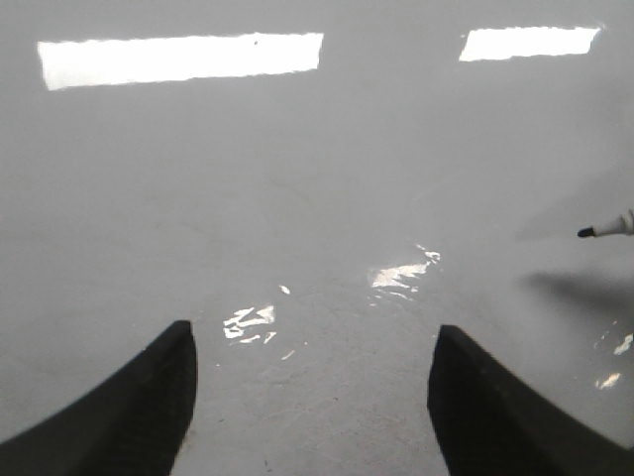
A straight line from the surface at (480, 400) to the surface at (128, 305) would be 15.3cm long.
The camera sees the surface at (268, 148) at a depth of 23.6cm.
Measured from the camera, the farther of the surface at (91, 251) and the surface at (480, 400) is the surface at (91, 251).
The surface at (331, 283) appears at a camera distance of 23.8cm.
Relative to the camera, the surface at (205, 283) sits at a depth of 21.3cm.
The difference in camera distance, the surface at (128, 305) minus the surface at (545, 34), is -13.9cm.
